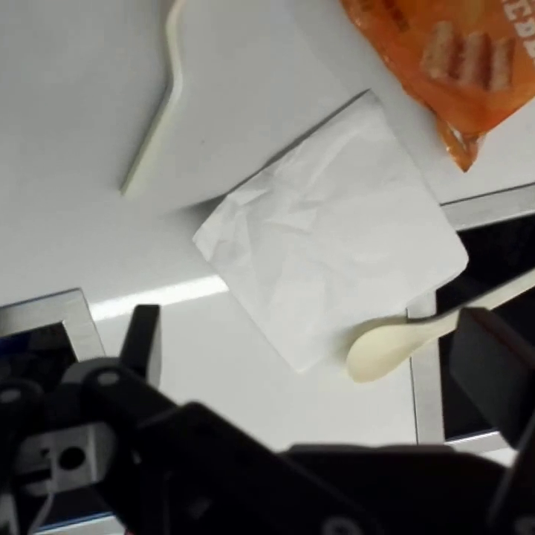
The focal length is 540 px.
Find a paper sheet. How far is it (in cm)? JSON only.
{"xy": [329, 242], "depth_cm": 30.7}
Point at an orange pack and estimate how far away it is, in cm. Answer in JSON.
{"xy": [475, 53], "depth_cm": 22.0}
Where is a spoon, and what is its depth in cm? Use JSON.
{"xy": [382, 348], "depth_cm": 33.4}
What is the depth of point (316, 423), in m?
0.364
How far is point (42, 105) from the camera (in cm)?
27.2
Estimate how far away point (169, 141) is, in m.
0.282
